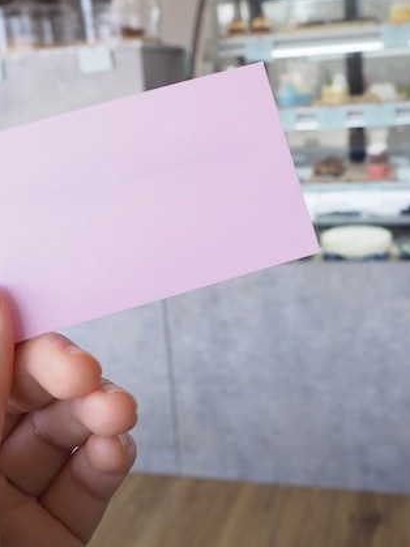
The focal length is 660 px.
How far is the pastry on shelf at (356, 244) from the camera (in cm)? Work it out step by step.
Endpoints: (319, 242), (392, 242)
Physical size ≈ 24.2 cm
Apparent size = 392 − 319 = 73 px
Depth = focal length × physical size ÷ apparent size = 660 × 24.2 ÷ 73 = 218.8 cm
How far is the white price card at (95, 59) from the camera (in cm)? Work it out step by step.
Endpoints: (77, 59), (113, 59)
Physical size ≈ 11.1 cm
Apparent size = 113 − 77 = 36 px
Depth = focal length × physical size ÷ apparent size = 660 × 11.1 ÷ 36 = 203.5 cm
